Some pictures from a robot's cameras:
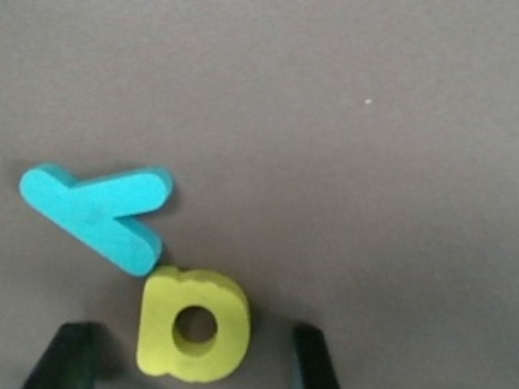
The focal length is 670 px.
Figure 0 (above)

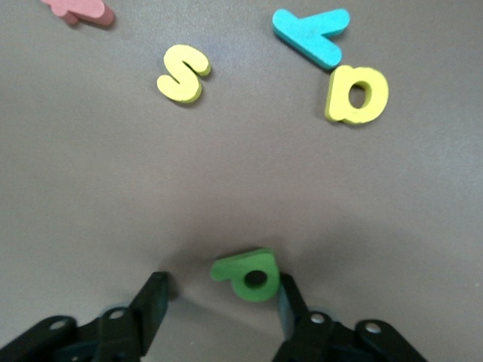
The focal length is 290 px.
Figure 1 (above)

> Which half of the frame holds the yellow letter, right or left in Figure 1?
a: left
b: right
b
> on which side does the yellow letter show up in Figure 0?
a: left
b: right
a
